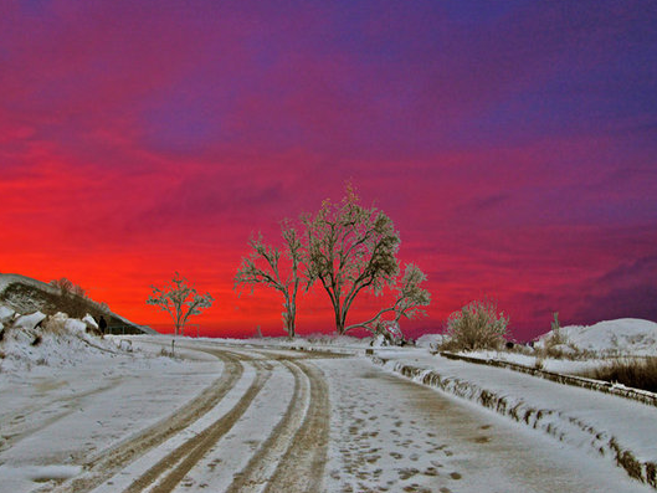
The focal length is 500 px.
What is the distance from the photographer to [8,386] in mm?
8225

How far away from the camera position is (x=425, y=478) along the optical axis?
4173mm

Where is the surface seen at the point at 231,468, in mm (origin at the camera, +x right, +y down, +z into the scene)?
(-835, 1904, 4244)

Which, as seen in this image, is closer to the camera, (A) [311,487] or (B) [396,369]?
(A) [311,487]

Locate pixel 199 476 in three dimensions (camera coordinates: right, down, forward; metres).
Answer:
(-1.06, 1.88, 4.03)

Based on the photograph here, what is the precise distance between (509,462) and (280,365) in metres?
9.81

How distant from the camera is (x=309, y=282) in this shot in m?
39.3

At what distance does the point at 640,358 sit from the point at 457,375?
3.85 m

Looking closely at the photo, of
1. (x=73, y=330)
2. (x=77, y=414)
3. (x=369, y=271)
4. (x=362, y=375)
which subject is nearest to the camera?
(x=77, y=414)

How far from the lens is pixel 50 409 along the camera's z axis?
6.87 metres

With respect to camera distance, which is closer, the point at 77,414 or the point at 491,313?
the point at 77,414

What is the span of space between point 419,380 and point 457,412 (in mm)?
3709

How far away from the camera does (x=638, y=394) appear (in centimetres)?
604

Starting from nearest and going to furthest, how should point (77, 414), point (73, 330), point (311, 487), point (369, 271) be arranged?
point (311, 487) < point (77, 414) < point (73, 330) < point (369, 271)

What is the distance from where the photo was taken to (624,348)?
59.5 feet

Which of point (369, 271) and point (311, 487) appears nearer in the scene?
point (311, 487)

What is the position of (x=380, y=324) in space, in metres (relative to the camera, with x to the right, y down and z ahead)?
(3.89, 5.97, 38.58)

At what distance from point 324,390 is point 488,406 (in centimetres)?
309

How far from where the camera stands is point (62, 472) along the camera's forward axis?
4.08m

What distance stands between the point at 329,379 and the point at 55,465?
7.31 metres

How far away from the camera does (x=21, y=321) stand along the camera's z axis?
453 inches

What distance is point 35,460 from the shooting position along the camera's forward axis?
4.44 metres

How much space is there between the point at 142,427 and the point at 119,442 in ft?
2.32
